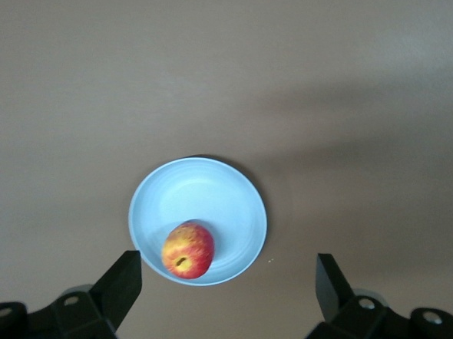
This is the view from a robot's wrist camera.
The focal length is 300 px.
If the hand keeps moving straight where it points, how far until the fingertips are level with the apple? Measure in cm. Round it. Along the tool axis, the apple sits beyond the tool tip by 23 cm.
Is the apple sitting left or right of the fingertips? Horizontally, the apple is offset from the gripper to the left.
